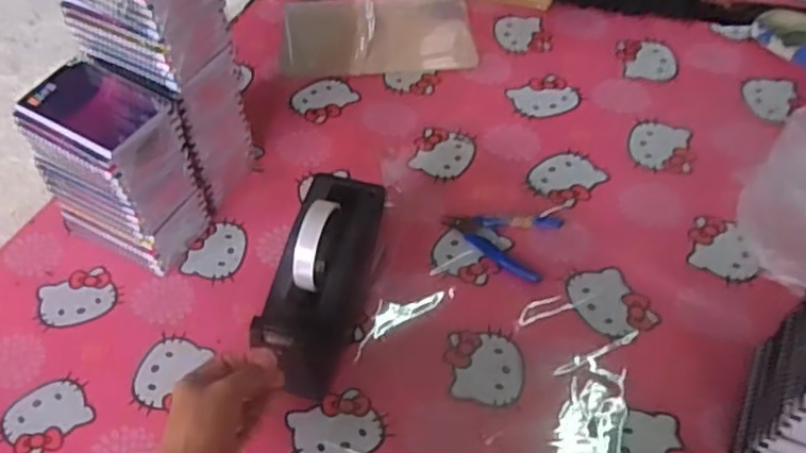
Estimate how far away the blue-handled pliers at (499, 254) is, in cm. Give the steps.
Edge pixels: (446, 222), (563, 222)
Physical size parallel to the image plane ≈ 12.5 cm
Size in pixels = 563 − 446 = 117 px
Focal length ≈ 690 px
Distance from the camera = focal length × physical size ÷ size in pixels = 690 × 12.5 ÷ 117 = 73.7 cm
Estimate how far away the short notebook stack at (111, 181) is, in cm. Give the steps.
Edge pixels: (67, 63), (171, 270)
Physical size parallel to the image plane ≈ 23.8 cm
Size in pixels = √((171 − 67)² + (270 − 63)²) = 232 px
Distance from the camera = focal length × physical size ÷ size in pixels = 690 × 23.8 ÷ 232 = 70.8 cm
